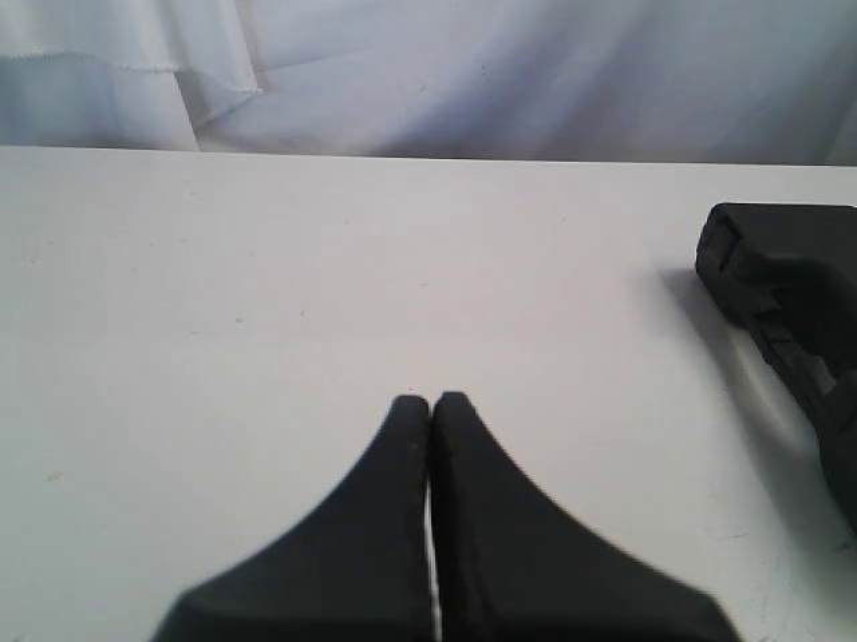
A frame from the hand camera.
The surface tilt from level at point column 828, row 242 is 4°.
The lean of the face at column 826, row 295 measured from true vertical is 13°.
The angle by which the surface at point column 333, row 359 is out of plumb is 90°.
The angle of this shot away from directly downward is 54°.
